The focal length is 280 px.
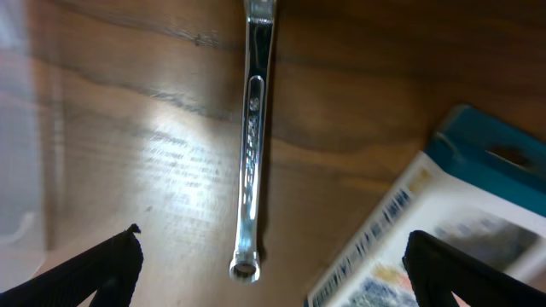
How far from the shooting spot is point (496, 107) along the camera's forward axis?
4.83 inches

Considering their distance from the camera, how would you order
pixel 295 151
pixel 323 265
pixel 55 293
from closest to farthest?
pixel 55 293 < pixel 295 151 < pixel 323 265

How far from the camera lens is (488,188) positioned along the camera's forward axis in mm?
117

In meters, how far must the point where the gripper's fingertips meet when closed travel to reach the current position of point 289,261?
0.08

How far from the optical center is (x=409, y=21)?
0.356 feet

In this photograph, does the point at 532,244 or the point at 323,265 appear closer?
the point at 532,244

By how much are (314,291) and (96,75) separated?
0.17 m

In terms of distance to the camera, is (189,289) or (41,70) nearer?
(41,70)

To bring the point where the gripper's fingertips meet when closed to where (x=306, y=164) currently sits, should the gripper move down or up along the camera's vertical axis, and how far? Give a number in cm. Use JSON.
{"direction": "up", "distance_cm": 2.9}

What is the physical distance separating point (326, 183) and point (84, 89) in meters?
0.12

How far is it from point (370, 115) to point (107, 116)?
0.401 feet

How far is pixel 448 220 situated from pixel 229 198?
105 millimetres

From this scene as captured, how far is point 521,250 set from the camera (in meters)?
0.13

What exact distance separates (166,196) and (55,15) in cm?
9.3

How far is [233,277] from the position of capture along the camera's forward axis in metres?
0.17

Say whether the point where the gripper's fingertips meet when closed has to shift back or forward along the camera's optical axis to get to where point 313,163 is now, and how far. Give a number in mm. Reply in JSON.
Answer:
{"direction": "forward", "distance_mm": 43}

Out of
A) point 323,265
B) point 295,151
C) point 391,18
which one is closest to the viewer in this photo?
point 391,18

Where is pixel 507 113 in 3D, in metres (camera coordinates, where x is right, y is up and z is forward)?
(0.107, 0.017, 0.124)

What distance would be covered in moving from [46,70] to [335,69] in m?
0.13

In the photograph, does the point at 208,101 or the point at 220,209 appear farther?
the point at 220,209

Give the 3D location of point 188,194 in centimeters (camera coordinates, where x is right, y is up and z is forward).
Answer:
(-4.3, -2.3, 14.7)

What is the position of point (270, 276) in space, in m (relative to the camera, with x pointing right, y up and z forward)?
(0.000, -0.079, 0.174)

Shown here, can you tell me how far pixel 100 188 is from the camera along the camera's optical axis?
14.7cm

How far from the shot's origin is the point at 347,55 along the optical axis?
0.376 feet

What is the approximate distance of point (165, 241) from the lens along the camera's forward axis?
0.534 feet

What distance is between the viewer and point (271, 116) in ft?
0.42

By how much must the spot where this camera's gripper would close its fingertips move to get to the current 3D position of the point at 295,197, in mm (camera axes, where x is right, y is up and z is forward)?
(13, 11, 52)
